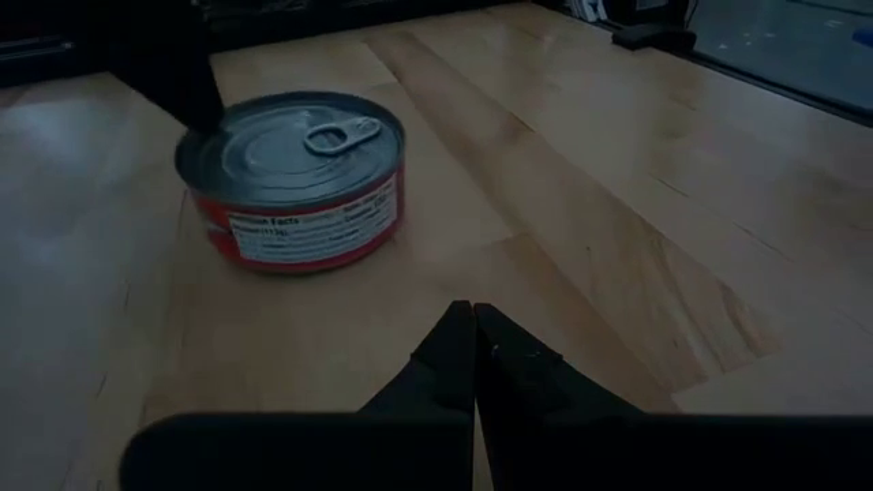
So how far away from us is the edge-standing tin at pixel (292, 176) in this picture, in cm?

15.8 cm

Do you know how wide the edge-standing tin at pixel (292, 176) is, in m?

0.077 m

